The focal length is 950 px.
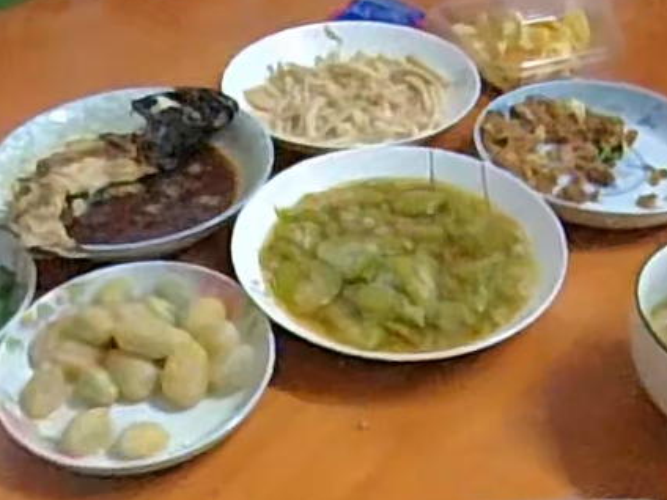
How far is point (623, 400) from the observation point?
517 mm

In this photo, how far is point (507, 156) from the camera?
2.303 ft

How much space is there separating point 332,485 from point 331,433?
1.13 inches

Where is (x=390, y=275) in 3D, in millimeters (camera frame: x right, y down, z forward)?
(35, 15, 592)

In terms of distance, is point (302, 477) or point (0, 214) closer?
point (302, 477)

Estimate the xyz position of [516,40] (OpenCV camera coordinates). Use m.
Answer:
(0.157, -0.180, 0.807)

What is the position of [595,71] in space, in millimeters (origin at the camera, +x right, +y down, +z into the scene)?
(303, -207, 1094)

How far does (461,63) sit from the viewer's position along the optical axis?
30.96 inches

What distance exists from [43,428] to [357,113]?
356mm

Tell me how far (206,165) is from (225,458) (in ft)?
0.844

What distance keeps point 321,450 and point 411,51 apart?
0.420 m

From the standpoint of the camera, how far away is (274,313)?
1.846 ft

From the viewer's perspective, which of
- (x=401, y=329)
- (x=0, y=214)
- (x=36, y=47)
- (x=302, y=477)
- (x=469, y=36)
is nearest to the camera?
(x=302, y=477)

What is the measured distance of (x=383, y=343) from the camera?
557mm

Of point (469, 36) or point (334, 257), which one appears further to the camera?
point (469, 36)

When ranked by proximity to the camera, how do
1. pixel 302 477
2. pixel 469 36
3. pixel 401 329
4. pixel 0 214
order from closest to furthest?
pixel 302 477
pixel 401 329
pixel 0 214
pixel 469 36

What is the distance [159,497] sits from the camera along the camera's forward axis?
0.503m

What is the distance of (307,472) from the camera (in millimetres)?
508

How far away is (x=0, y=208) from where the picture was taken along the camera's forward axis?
0.644 m

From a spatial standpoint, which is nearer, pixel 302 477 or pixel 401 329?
pixel 302 477

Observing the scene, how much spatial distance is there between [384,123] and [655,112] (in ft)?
0.689

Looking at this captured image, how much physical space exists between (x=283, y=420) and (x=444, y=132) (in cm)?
29.7

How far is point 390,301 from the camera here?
57.6 cm
